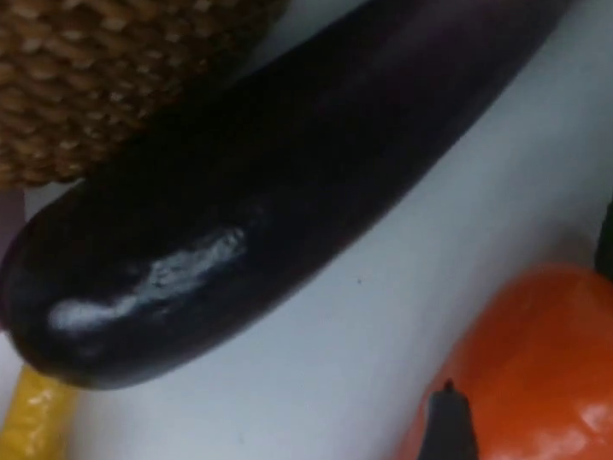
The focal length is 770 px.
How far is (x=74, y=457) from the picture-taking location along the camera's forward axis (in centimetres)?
21.6

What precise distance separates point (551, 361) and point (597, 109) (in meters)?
0.065

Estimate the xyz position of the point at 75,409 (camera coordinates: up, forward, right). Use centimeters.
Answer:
(-4.9, 21.5, -6.2)

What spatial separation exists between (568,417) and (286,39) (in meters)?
0.107

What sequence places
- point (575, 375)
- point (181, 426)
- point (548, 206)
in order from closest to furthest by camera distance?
point (575, 375) → point (548, 206) → point (181, 426)

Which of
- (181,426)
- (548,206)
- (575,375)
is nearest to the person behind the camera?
(575,375)

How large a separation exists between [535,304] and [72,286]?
0.299ft

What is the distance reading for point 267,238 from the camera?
15.4cm

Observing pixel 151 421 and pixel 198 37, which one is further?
pixel 151 421

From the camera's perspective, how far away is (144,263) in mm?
154

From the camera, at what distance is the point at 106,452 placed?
0.701 ft

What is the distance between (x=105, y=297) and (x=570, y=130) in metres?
0.109

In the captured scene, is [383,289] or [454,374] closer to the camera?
[454,374]

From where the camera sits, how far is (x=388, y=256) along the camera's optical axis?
0.622ft

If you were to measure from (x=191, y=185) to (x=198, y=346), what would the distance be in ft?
0.114

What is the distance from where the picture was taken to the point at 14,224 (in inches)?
7.88

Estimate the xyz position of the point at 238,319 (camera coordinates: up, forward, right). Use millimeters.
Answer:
(-19, 163, -14)

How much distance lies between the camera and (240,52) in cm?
18.4

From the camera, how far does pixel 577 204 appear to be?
0.581ft

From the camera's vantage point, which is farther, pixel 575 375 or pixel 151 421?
pixel 151 421

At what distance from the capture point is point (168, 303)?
0.511 feet

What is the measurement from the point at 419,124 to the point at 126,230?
62mm

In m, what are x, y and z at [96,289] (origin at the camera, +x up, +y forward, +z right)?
(-0.012, 0.156, -0.041)
